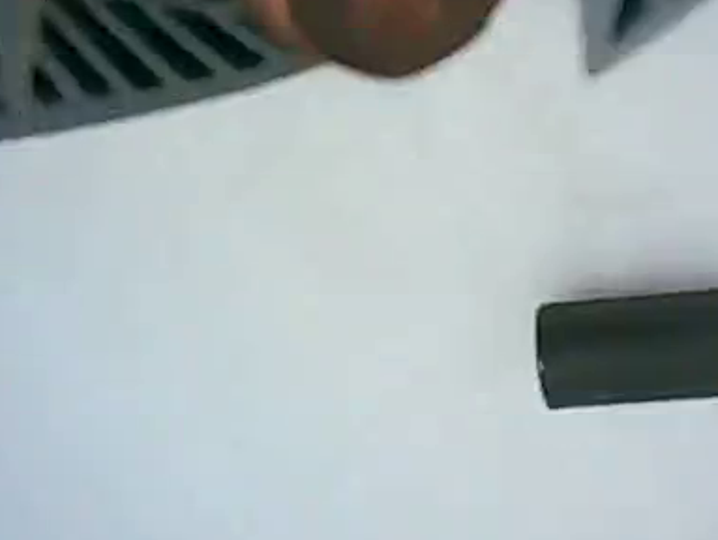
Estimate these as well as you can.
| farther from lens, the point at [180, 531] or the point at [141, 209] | point at [141, 209] |
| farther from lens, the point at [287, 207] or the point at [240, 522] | point at [287, 207] |
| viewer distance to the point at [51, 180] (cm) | 26.9 |
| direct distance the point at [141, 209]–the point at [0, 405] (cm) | 7.5 |
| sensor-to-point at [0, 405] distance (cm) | 23.5 |
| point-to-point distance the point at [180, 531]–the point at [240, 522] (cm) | 1.7 |
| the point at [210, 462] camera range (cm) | 24.5 |
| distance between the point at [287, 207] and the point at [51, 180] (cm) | 7.8 |
